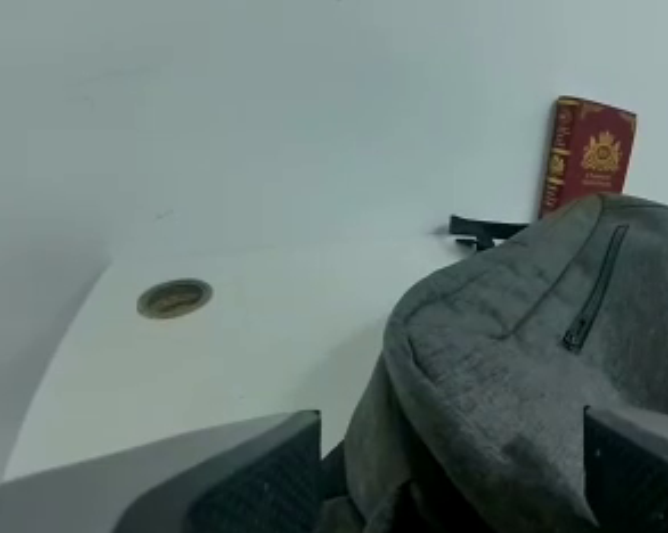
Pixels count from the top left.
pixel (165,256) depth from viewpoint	412 millimeters
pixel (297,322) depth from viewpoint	316 millimeters
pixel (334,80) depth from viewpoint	365 millimeters
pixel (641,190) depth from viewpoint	554 millimeters
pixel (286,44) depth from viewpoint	340 millimeters
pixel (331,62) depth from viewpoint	357 millimeters
